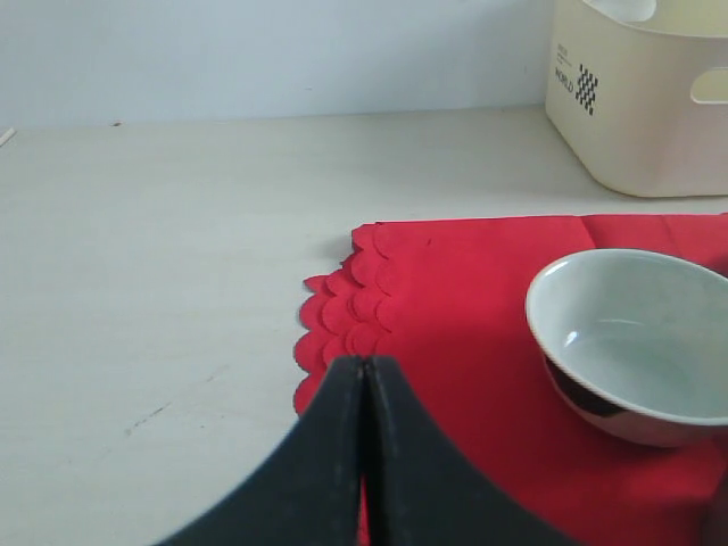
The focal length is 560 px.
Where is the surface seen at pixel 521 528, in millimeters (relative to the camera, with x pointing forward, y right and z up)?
(61, 17, -30)

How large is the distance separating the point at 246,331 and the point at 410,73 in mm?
401

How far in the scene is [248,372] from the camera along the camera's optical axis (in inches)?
13.45

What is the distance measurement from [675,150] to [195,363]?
0.393 metres

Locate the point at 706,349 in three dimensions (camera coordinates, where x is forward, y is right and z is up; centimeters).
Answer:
(29.6, 18.0, -5.3)

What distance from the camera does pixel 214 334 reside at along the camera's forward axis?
0.369m

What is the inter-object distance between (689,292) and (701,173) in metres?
0.199

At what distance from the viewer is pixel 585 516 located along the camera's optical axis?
25.5 cm

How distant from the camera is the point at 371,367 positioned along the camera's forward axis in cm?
10.8

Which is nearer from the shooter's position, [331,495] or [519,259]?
[331,495]

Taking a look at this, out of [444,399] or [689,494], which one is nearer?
[689,494]

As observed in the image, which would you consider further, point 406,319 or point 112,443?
point 406,319

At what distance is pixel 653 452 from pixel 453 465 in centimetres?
25.0

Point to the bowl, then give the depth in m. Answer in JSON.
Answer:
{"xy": [637, 342], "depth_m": 0.326}

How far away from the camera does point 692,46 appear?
39.7cm

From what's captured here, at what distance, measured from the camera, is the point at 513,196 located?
1.660 feet

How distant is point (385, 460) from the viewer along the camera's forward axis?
0.079 meters

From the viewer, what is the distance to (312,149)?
1.966 feet
